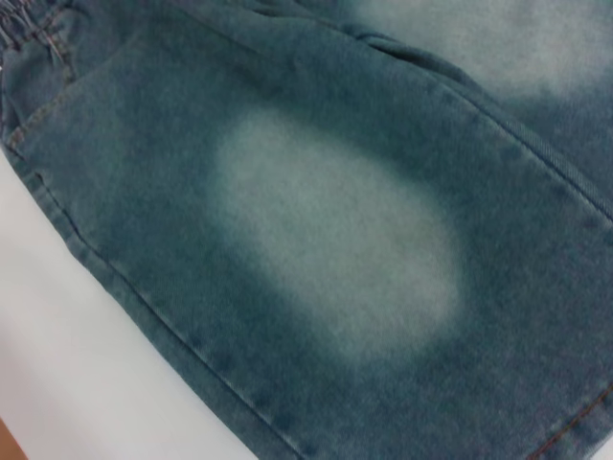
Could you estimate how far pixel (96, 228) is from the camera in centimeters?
Around 37 centimetres
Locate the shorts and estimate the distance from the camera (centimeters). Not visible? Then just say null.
(335, 241), 32 centimetres
